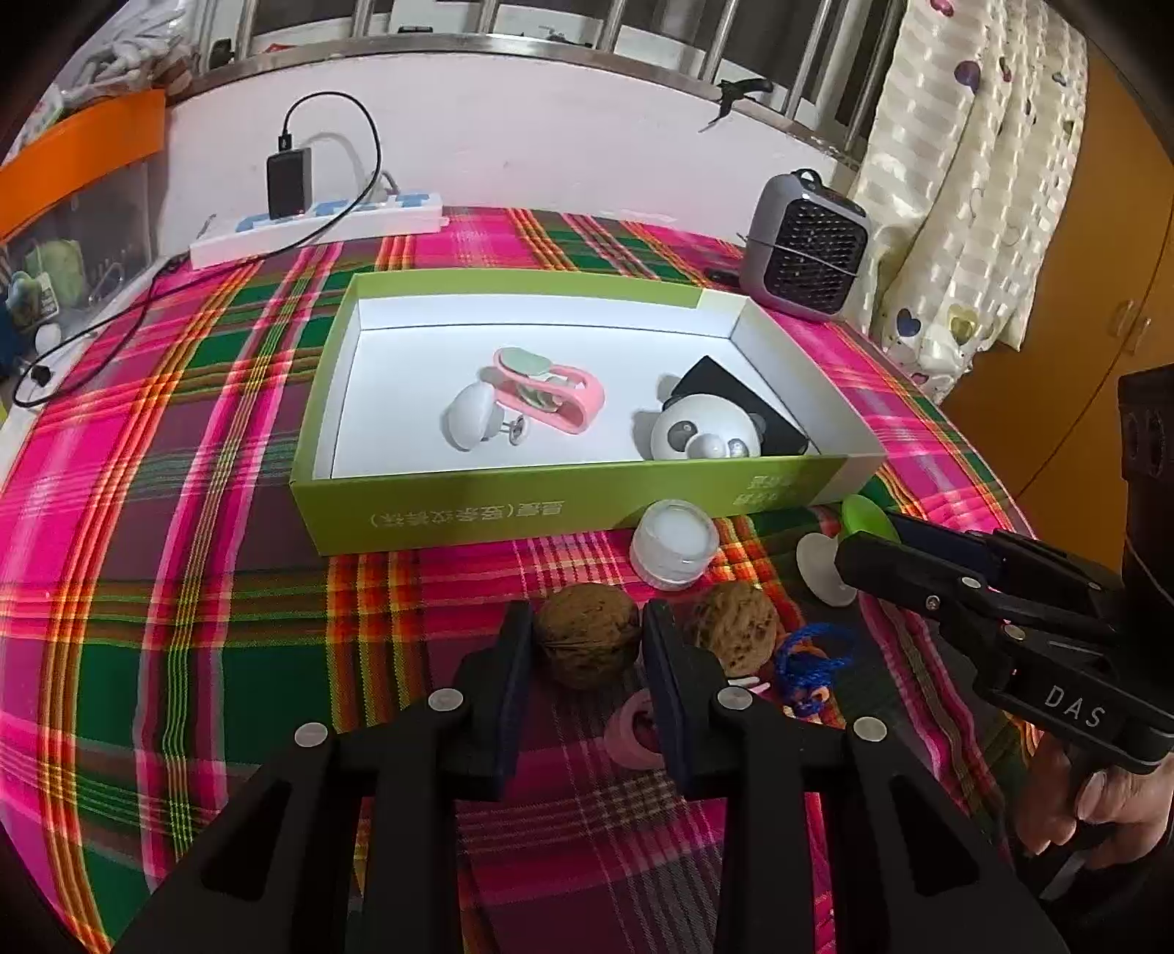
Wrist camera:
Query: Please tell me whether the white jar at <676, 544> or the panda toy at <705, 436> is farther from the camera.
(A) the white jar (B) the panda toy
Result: (B) the panda toy
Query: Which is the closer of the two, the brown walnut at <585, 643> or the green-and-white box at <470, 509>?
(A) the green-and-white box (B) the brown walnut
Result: (B) the brown walnut
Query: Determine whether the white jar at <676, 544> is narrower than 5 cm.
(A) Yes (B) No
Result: (A) Yes
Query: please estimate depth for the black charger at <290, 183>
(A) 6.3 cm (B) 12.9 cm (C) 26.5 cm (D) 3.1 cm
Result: (C) 26.5 cm
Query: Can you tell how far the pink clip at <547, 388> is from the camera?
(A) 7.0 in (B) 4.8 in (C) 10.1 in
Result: (A) 7.0 in
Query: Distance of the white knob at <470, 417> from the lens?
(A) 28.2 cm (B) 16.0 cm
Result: (B) 16.0 cm
